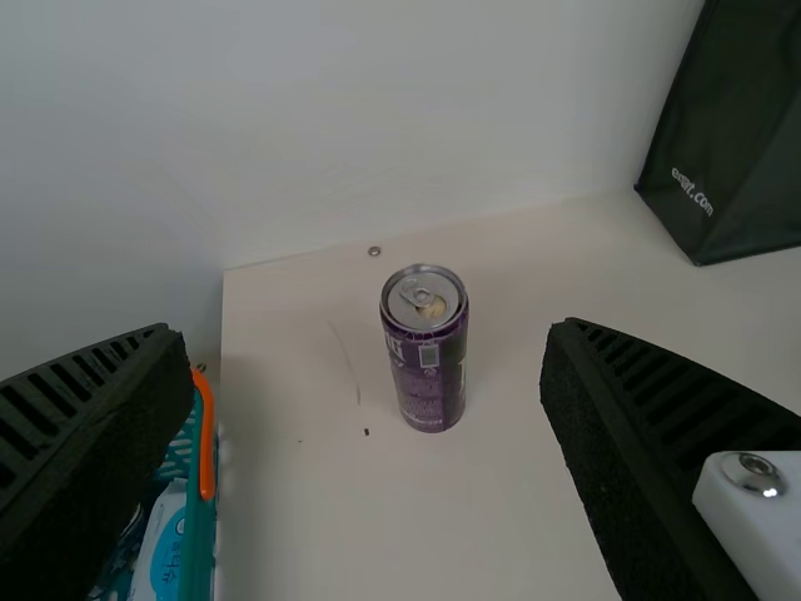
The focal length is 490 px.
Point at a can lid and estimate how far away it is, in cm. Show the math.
Location: (423, 299)
Opposite edges: (387, 301), (459, 301)
Span in pixels = 459 - 387 = 72 px
Real span ≈ 4.6 cm
Distance = focal length · real span / span in pixels = 490 · 4.6 / 72 = 31.3 cm
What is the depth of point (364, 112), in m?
0.431
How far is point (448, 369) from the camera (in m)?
0.331
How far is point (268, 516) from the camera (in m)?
0.379
